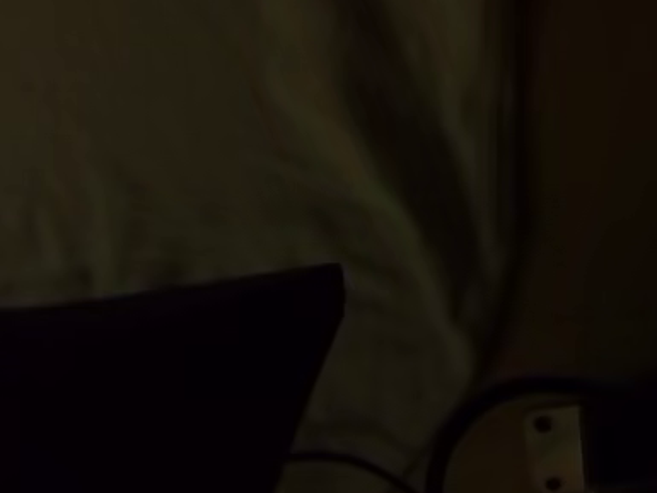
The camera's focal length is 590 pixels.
Operator: Give an estimate of the distance between pixel x=569, y=178 and pixel x=395, y=79.
Options: 7 cm | 13 cm
Robot: 7 cm
Operator: what is the distance from camera to pixel x=19, y=135 minus the distance to pixel x=507, y=374
Options: 8 cm | 5 cm | 15 cm | 2 cm
Robot: 5 cm
Operator: Of pixel x=395, y=79 and pixel x=63, y=132, which has the smaller depth?
Options: pixel x=395, y=79 | pixel x=63, y=132
Robot: pixel x=395, y=79
